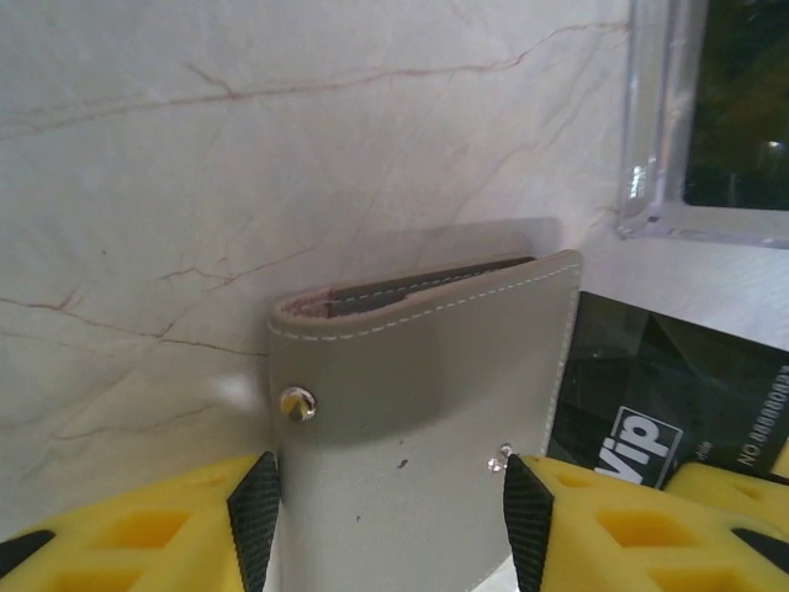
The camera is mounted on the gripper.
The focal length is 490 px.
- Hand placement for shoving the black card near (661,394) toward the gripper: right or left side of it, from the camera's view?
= right
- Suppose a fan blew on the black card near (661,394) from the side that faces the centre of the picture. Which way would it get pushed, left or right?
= right
